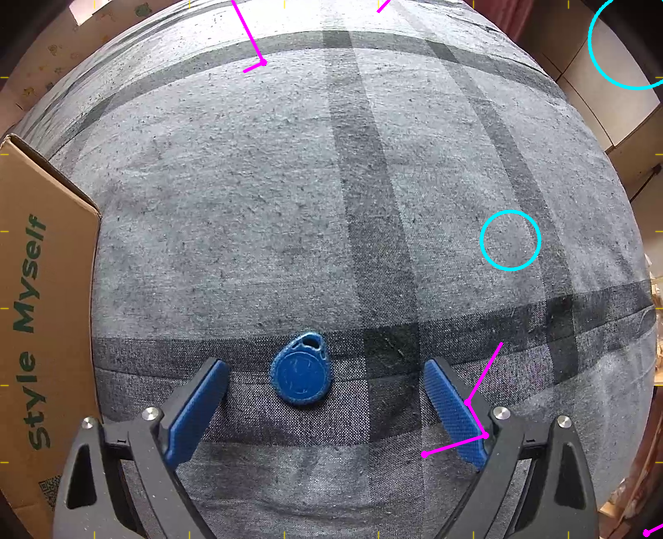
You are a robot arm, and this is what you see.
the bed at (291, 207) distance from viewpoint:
123 mm
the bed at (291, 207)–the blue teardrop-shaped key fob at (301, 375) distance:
81 mm
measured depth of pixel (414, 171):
126 mm
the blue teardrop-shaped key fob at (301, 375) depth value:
105 mm
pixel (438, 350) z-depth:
108 mm
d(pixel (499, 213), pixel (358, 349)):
113 mm
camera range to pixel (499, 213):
120 mm
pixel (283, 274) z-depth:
117 mm
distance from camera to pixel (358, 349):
110 mm
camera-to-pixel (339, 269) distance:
116 mm
